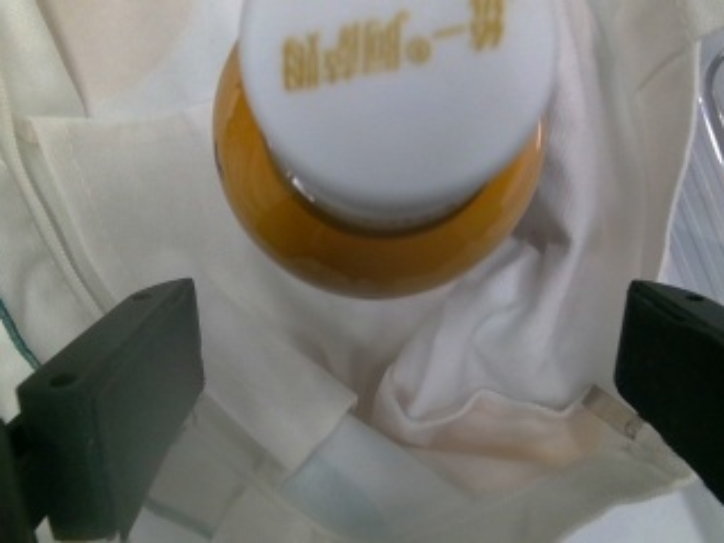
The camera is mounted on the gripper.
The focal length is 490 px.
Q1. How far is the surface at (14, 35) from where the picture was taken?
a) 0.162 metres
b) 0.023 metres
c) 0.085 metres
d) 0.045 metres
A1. a

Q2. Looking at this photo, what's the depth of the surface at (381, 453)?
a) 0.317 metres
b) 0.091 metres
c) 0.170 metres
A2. c

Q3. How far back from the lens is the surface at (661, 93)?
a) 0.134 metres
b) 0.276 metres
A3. a

